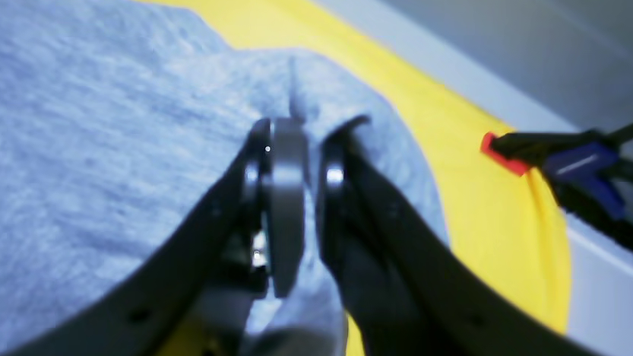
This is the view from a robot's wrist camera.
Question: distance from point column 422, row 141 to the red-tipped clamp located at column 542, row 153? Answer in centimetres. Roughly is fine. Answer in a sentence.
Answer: The red-tipped clamp located at column 542, row 153 lies at a distance from point column 422, row 141 of about 12 centimeters.

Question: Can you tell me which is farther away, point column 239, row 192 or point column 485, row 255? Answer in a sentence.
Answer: Between point column 485, row 255 and point column 239, row 192, the one that lies farther from the camera is point column 485, row 255.

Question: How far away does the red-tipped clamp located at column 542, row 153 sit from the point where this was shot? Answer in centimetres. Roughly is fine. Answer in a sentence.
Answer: Seen from the camera, the red-tipped clamp located at column 542, row 153 lies at a depth of 43 centimeters.

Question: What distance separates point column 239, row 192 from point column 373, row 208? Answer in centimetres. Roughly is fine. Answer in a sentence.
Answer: The segment joining point column 239, row 192 and point column 373, row 208 has a length of 3 centimeters.

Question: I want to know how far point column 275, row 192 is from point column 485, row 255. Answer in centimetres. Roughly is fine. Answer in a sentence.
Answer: The 3D distance between point column 275, row 192 and point column 485, row 255 comes to 35 centimeters.

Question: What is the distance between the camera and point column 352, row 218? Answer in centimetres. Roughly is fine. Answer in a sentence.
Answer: The estimated depth of point column 352, row 218 from the camera is 9 centimeters.

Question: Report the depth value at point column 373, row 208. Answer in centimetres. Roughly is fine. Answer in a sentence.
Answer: Point column 373, row 208 lies at roughly 9 centimeters from the camera.

